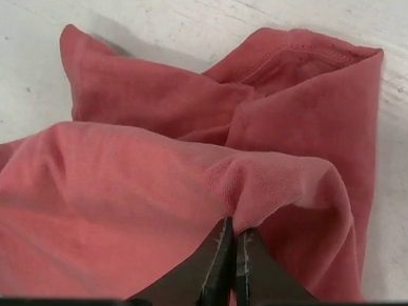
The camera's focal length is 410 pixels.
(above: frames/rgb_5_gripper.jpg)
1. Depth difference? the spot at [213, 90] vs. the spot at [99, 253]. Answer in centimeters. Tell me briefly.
Around 5.3 centimeters, I think.
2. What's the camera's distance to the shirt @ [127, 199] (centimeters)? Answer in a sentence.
It's 18.4 centimeters away.
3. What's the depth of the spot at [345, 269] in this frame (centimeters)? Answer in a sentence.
I'd estimate 18.7 centimeters.
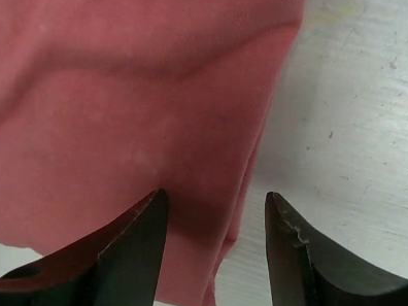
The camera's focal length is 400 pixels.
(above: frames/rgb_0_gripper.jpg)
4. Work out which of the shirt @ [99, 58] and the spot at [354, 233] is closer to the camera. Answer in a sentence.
Pretty sure it's the shirt @ [99, 58].
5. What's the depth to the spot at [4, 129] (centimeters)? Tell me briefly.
Close to 17.0 centimeters.
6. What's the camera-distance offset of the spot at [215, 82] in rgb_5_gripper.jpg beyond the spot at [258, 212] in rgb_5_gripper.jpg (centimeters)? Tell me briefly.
Estimated 13.1 centimeters.
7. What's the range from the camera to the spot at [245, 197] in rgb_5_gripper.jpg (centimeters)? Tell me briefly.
About 14.1 centimeters.
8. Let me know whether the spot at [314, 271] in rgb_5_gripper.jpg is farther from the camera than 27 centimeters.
No
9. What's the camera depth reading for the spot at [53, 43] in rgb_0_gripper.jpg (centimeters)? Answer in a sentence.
That's 14.5 centimeters.
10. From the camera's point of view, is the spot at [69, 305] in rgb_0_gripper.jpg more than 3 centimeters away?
Yes
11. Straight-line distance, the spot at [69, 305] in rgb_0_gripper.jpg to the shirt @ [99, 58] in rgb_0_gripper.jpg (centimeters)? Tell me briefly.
roughly 10.1 centimeters
